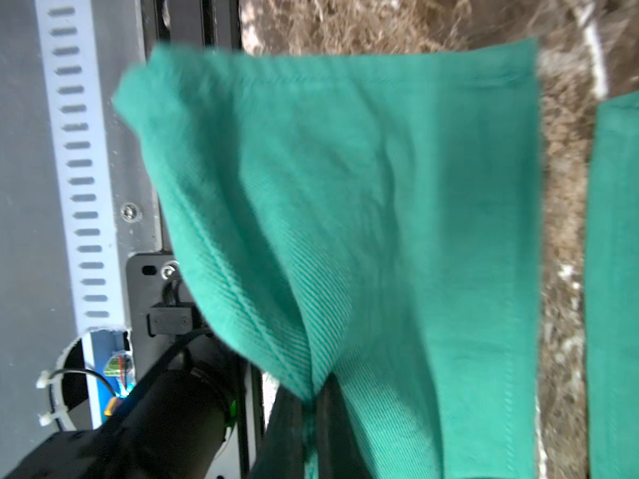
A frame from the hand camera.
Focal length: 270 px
<question>Tell me the distance from the viewpoint to point x=400, y=221. Answer in cm.</question>
<answer>~15.7 cm</answer>
<question>distance point x=564, y=311 and point x=125, y=277
Answer in cm.</question>
<answer>~26.8 cm</answer>
<question>So how far away from us is point x=582, y=26 in this picture, in cm?</question>
<answer>~14.8 cm</answer>
<question>What's the distance from my viewpoint to point x=26, y=376, in cm?</question>
<answer>~20.0 cm</answer>
<question>Determine whether point x=345, y=430 or point x=125, y=277 is closer to the camera.</question>
<answer>Point x=345, y=430</answer>
